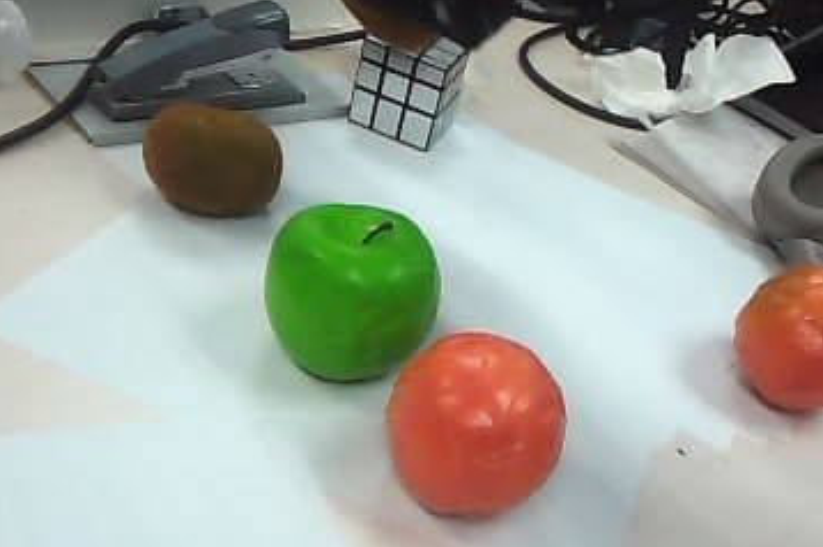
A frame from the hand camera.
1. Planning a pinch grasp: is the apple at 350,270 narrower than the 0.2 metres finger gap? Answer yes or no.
Yes
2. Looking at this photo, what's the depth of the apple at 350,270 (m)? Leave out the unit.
0.449
